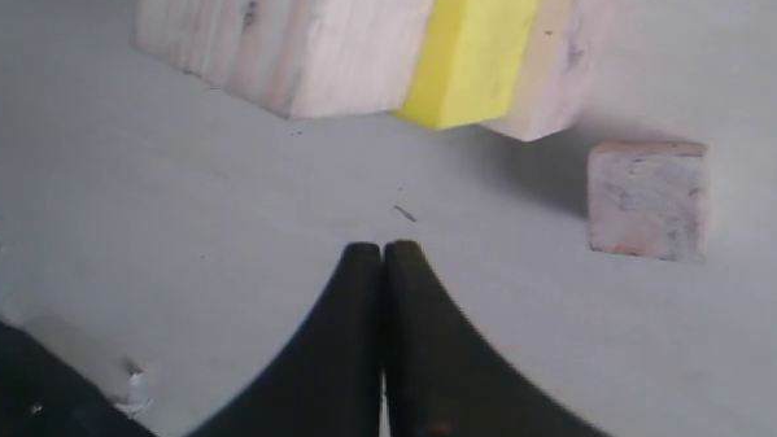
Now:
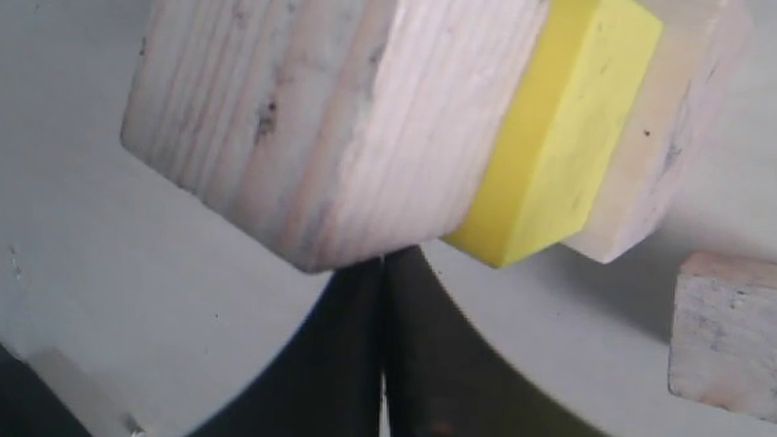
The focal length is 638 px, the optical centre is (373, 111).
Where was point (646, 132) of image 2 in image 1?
[547, 32]
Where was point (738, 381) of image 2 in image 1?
[639, 231]
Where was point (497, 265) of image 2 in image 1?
[434, 127]
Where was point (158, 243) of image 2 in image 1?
[140, 198]
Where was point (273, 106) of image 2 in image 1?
[253, 4]
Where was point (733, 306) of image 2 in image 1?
[632, 172]
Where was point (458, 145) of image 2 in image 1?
[394, 34]
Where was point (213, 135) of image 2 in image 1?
[209, 33]
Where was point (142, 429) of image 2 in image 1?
[141, 370]
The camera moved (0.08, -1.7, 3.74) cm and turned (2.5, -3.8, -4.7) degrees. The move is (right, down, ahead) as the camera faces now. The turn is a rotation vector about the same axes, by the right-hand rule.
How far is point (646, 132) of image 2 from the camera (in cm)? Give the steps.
In image 1: (547, 32)
Lens distortion: small
Corrected for the turn = (547, 32) rotated by (-2.5, 3.8, 4.7) degrees = (597, 75)
Shift in y = 75 - 132 = -57 px
Pixels from centre = 75 - 111 = -36 px
Depth = (focal length · move down - pixels from centre · move ahead) / shift = (638 · (-1.7) - (-36) · 3.74) / (-57) = (-1084.6 - (-134.64)) / (-57) = -949.96 / (-57) = 16.7 cm
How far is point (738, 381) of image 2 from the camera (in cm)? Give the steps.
In image 1: (639, 231)
Lens distortion: small
Corrected for the turn = (639, 231) rotated by (-2.5, 3.8, 4.7) degrees = (681, 288)
Shift in y = 288 - 381 = -93 px
Pixels from centre = 288 - 111 = 177 px
Depth = (focal length · move down - pixels from centre · move ahead) / shift = (638 · (-1.7) - 177 · 3.74) / (-93) = (-1084.6 - 661.98) / (-93) = -1746.58 / (-93) = 18.8 cm
